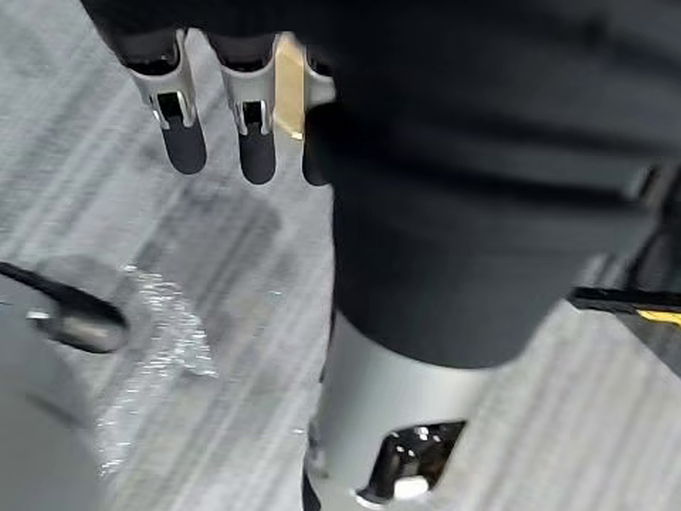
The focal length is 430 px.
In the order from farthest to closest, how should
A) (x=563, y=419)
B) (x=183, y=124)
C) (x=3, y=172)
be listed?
(x=563, y=419), (x=3, y=172), (x=183, y=124)

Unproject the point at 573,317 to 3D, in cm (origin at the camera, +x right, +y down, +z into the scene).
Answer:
(42.0, 11.3, 80.2)

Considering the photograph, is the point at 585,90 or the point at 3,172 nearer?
the point at 585,90

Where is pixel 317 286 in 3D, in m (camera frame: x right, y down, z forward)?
(-0.037, 0.046, 0.645)

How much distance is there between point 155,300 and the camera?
569mm

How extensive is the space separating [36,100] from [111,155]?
111 millimetres

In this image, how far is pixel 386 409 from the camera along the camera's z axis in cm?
8.8

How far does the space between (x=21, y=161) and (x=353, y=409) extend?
0.618m

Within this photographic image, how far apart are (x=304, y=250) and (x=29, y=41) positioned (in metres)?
0.449

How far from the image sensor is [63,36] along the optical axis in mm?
554

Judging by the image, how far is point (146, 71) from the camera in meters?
0.126

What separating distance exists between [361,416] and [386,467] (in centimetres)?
1.6

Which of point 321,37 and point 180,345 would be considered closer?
point 321,37

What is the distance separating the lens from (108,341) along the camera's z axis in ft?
1.744

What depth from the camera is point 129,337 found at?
0.555 m

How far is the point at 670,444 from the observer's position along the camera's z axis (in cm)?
86.9

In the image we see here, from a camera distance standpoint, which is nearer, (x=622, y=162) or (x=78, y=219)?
(x=622, y=162)

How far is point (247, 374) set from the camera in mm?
603

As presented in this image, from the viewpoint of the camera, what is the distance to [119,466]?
1.796 ft

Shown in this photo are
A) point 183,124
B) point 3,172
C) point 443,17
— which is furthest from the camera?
point 3,172

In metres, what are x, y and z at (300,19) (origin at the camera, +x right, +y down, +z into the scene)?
(-0.006, -0.034, 0.064)

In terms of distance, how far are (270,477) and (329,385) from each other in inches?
23.51

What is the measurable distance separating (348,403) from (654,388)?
1004mm
